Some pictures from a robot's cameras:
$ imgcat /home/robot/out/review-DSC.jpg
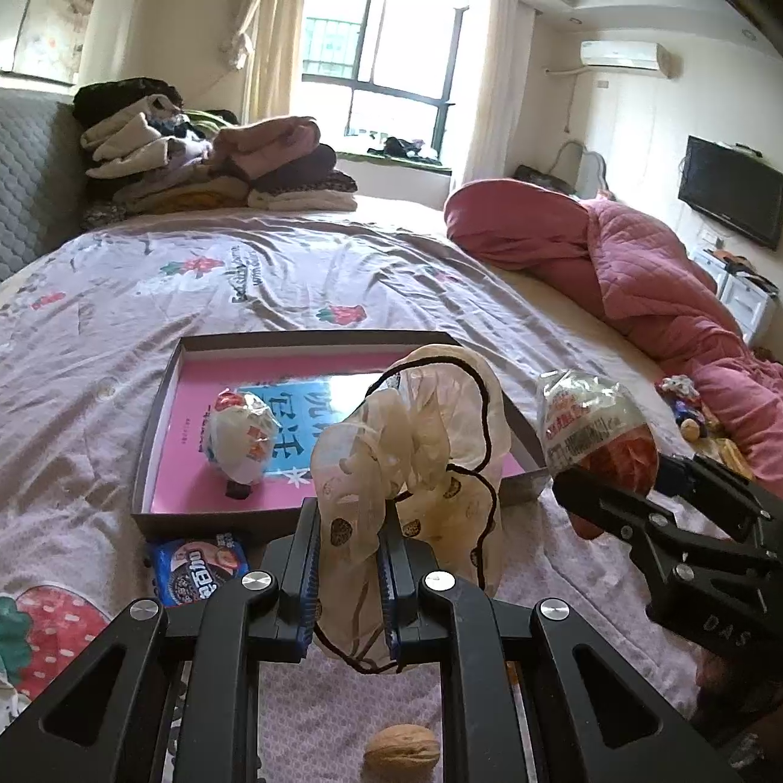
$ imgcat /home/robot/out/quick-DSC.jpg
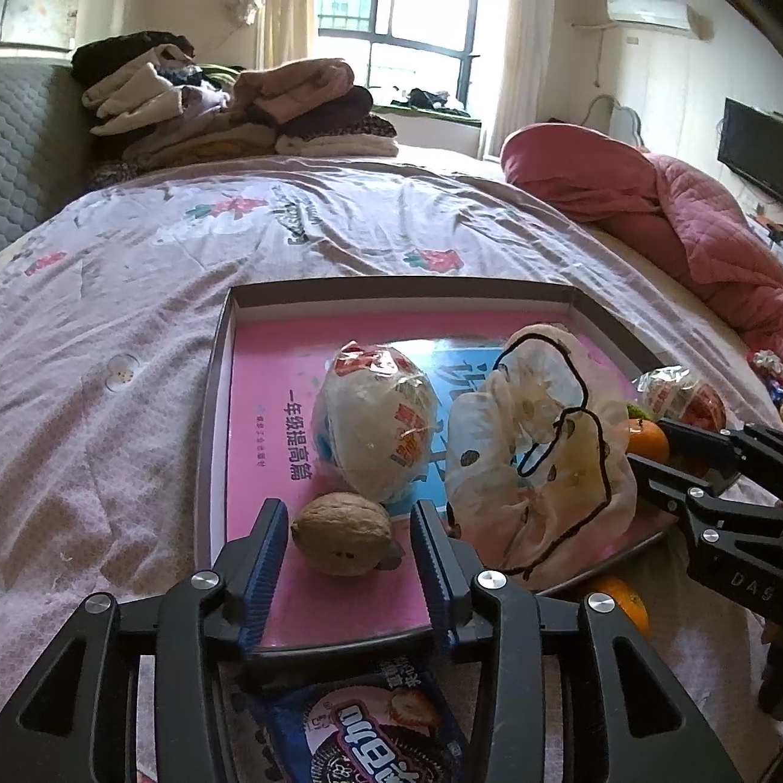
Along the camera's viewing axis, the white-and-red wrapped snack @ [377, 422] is 5.3 inches out.
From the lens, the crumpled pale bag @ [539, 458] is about 5.6 inches away.
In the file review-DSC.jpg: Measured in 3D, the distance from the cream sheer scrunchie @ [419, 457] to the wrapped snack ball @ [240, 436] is 5.9 inches.
